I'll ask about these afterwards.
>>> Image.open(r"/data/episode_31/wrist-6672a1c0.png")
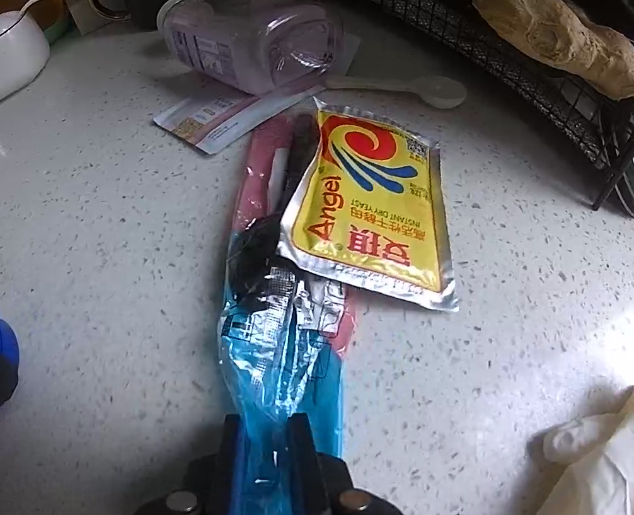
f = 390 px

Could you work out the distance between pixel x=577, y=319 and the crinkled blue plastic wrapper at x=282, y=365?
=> Roughly 12.9 cm
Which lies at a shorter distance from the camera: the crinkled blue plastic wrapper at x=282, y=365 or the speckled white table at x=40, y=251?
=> The crinkled blue plastic wrapper
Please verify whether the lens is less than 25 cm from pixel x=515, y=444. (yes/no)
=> Yes
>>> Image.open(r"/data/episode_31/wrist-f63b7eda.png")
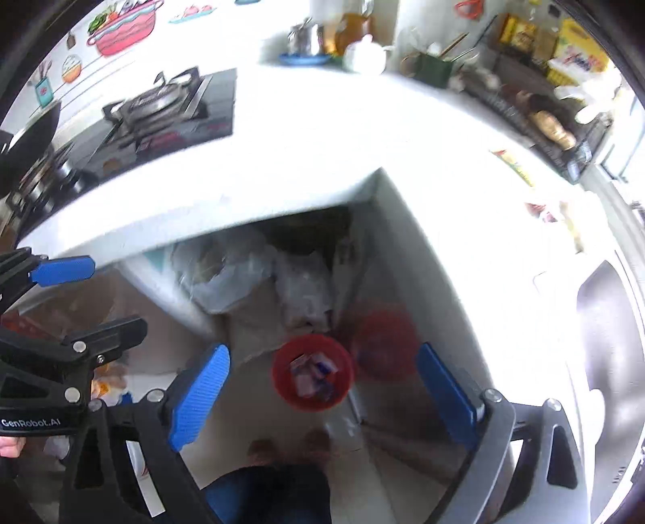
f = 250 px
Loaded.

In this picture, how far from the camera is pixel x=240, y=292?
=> Roughly 48.6 cm
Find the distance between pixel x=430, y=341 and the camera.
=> Roughly 18.9 cm
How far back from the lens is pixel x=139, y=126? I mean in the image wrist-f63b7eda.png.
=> Roughly 24.8 cm
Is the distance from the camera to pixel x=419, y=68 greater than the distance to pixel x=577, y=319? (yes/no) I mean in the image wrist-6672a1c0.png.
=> Yes
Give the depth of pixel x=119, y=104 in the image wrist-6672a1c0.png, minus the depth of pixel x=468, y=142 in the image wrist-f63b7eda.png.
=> -4.3 cm
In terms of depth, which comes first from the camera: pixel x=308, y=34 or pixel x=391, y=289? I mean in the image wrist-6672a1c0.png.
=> Pixel x=391, y=289
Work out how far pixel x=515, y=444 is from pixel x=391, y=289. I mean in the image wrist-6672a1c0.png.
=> Roughly 7.2 cm
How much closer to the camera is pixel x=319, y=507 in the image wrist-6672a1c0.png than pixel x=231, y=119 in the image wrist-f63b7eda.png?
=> 17.3 cm
